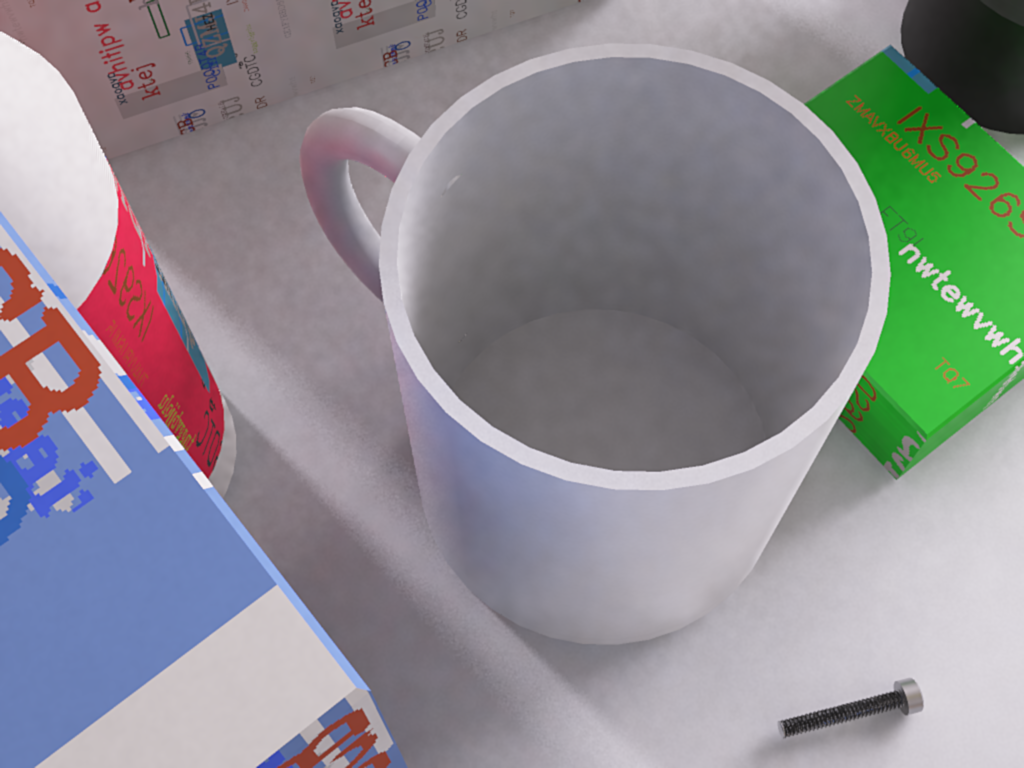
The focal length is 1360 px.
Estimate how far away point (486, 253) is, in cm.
28.9
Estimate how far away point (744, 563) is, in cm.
28.2
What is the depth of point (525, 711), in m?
0.30
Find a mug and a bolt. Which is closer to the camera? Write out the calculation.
Mug: at (611, 322), depth ≈ 33.2 cm
Bolt: at (842, 713), depth ≈ 29.3 cm
Comparison: 29.3 < 33.2
Closer to the camera: bolt
